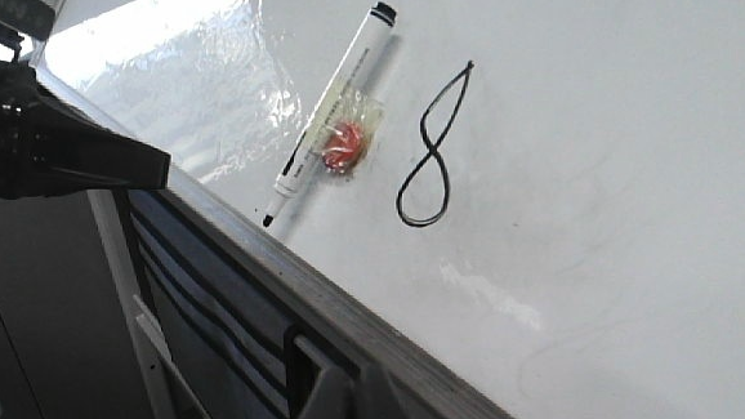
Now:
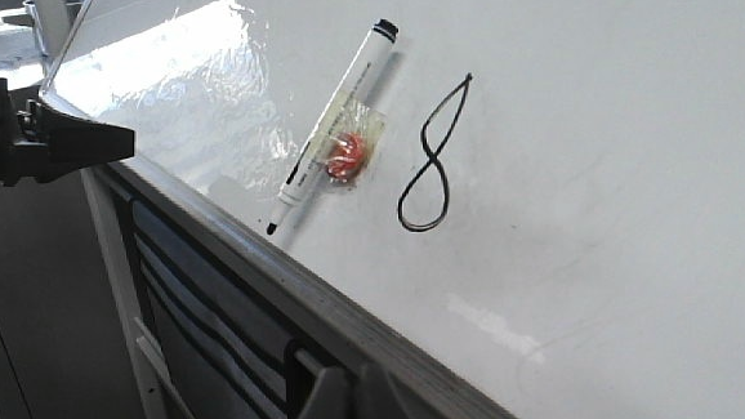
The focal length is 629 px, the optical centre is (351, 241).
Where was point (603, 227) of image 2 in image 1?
[608, 227]
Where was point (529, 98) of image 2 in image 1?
[531, 90]
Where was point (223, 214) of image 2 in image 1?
[219, 202]
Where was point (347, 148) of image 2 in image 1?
[344, 139]
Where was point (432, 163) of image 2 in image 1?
[432, 155]
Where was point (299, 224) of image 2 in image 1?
[296, 216]
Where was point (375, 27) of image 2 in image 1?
[373, 11]
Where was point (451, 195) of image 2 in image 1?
[452, 189]
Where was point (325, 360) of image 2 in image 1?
[324, 348]
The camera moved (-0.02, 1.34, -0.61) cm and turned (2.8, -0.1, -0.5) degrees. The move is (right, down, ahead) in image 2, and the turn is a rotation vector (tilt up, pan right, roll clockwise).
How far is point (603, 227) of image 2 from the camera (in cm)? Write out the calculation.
In image 1: (608, 227)
Lens distortion: small
Without the rotation = (608, 227) rotated by (-2.8, 0.1, 0.5) degrees = (609, 260)
Disparity in y = 260 - 227 = 33 px
Pixels from centre = 260 - 241 = 19 px
Depth = (focal length × move down - pixels from centre × move ahead) / disparity = (629 × 1.34 - 19 × (-0.61)) / 33 = (842.86 - (-11.59)) / 33 = 854.45 / 33 = 25.9 cm
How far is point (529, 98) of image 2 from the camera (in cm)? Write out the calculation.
In image 1: (531, 90)
Lens distortion: small
Without the rotation = (531, 90) rotated by (-2.8, 0.1, 0.5) degrees = (531, 124)
Disparity in y = 124 - 98 = 26 px
Pixels from centre = 124 - 241 = -117 px
Depth = (focal length × move down - pixels from centre × move ahead) / disparity = (629 × 1.34 - (-117) × (-0.61)) / 26 = (842.86 - 71.37) / 26 = 771.49 / 26 = 29.7 cm
